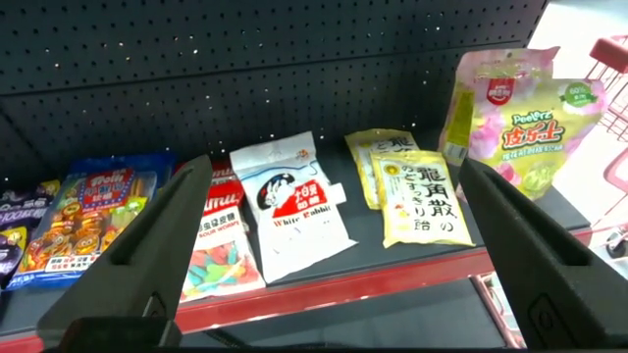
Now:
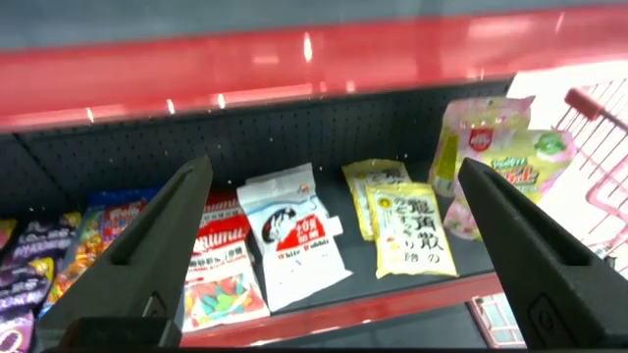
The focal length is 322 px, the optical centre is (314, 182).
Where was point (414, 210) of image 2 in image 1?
[424, 177]
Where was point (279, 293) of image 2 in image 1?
[275, 263]
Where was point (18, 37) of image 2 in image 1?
out of view
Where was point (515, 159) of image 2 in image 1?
[539, 113]
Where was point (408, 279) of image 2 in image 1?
[419, 249]
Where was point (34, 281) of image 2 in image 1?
[5, 252]
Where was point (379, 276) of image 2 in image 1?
[386, 245]
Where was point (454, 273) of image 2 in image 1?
[470, 242]
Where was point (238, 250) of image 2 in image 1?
[231, 216]
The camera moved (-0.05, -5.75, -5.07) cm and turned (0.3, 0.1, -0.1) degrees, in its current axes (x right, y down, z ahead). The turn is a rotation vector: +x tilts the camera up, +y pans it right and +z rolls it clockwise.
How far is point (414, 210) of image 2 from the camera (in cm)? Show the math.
Same point in image 1: (424, 177)
Lens distortion: small
Without the rotation = (424, 177) rotated by (-0.3, -0.1, 0.1) degrees = (423, 179)
Parallax in y = 179 − 210 = -31 px
Pixels from centre = 179 − 182 = -3 px
Depth = (focal length × move down − pixels from centre × move ahead) ÷ parallax = (322 × (-5.75) − (-3) × (-5.07)) ÷ (-31) = (-1851.5 − 15.21) ÷ (-31) = -1866.71 ÷ (-31) = 60.2 cm
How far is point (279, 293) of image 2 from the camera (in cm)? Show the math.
Same point in image 1: (275, 263)
Lens distortion: small
Without the rotation = (275, 263) rotated by (-0.3, -0.1, 0.1) degrees = (274, 265)
Parallax in y = 265 − 293 = -28 px
Pixels from centre = 265 − 182 = 83 px
Depth = (focal length × move down − pixels from centre × move ahead) ÷ parallax = (322 × (-5.75) − 83 × (-5.07)) ÷ (-28) = (-1851.5 − (-420.81)) ÷ (-28) = -1430.69 ÷ (-28) = 51.1 cm
